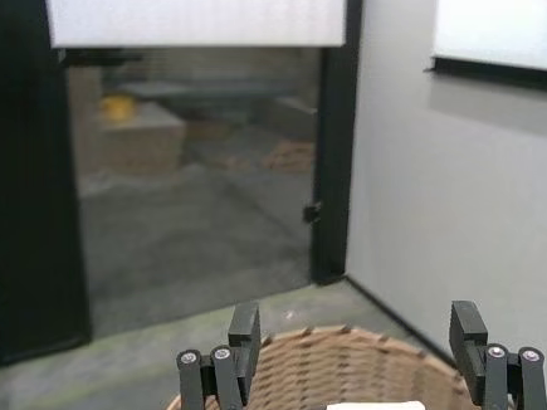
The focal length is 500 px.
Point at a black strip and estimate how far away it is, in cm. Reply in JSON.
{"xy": [340, 62], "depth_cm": 190.6}
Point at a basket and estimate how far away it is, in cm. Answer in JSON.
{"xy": [314, 366], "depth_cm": 47.5}
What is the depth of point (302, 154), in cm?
199.7
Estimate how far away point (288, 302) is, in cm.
205.3
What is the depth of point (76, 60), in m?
1.484
